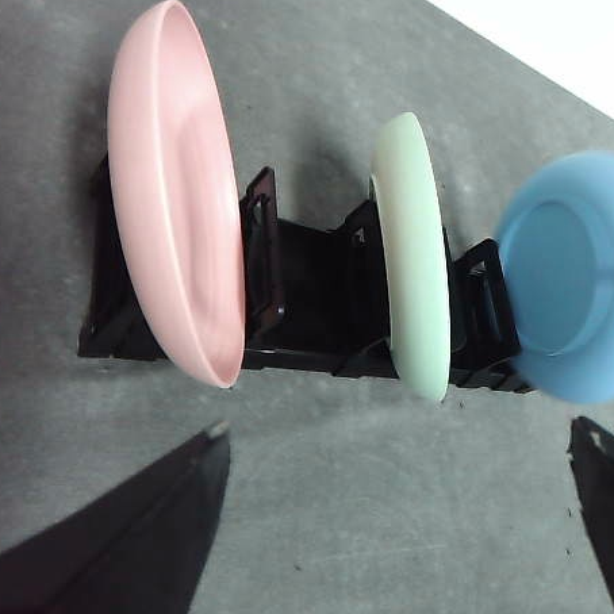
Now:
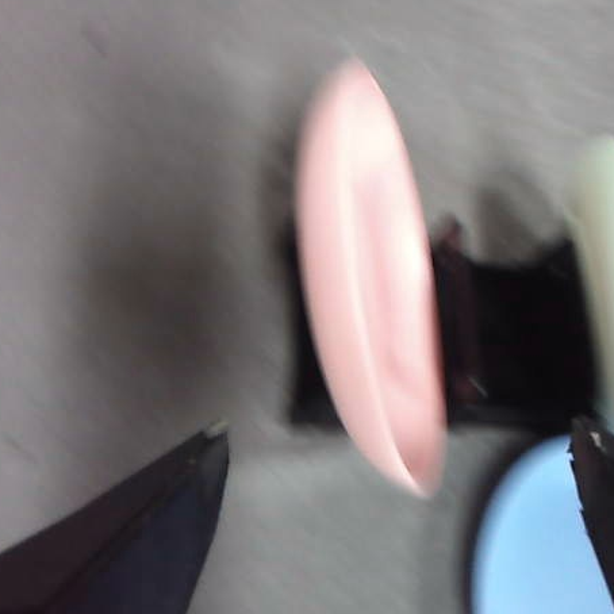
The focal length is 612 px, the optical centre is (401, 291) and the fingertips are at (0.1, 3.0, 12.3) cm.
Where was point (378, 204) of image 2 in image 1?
[191, 150]
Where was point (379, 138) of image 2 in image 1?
[195, 85]
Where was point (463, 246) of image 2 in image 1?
[270, 192]
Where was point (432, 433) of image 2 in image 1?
[233, 353]
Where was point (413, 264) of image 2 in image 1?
[223, 210]
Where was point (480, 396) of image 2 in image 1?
[281, 318]
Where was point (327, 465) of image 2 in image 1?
[123, 391]
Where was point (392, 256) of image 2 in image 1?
[203, 200]
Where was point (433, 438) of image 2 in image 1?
[233, 360]
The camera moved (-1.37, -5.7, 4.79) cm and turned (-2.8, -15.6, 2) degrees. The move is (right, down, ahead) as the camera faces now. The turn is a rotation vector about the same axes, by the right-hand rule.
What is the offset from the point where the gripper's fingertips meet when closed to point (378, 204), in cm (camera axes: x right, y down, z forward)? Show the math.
Same point in image 1: (191, 150)
Lens distortion: small
Corrected for the turn = (191, 150) rotated by (2.8, 15.6, -2) degrees = (359, 131)
Disparity in y = 131 - 204 = -73 px
Pixels from centre = 131 - 291 = -160 px
Depth = (focal length * move down - pixels from centre * move ahead) / disparity = (612 * (-5.7) - (-160) * 4.79) / (-73) = (-3488.4 - (-766.4)) / (-73) = -2722 / (-73) = 37.3 cm
Right of the camera = (x - centre x) * depth / focal length = (378 - 401) * 37.3 / 612 = -1.4 cm
Down from the camera = (y - centre y) * depth / focal length = (204 - 291) * 37.3 / 612 = -5.3 cm
Offset = (right, down, depth) - fingertips = (-1.4, -5.3, 37.3) - (0.1, 3.0, 12.3) = (-1.5, -8.3, 25.0) cm
Between the fingers? no
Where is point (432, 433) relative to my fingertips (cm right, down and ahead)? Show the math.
Same point in image 1: (233, 353)
Lens distortion: small
Corrected for the turn = (233, 353) rotated by (2.8, 15.6, -2) degrees = (406, 324)
Disparity in y = 324 - 433 = -109 px
Pixels from centre = 324 - 291 = 33 px
Depth = (focal length * move down - pixels from centre * move ahead) / disparity = (612 * (-5.7) - 33 * 4.79) / (-109) = (-3488.4 - 158.07) / (-109) = -3646.47 / (-109) = 33.5 cm
Right of the camera = (x - centre x) * depth / focal length = (432 - 401) * 33.5 / 612 = 1.7 cm
Down from the camera = (y - centre y) * depth / focal length = (433 - 291) * 33.5 / 612 = 7.8 cm
Offset = (right, down, depth) - fingertips = (1.7, 7.8, 33.5) - (0.1, 3.0, 12.3) = (1.6, 4.8, 21.2) cm
Between the fingers? no
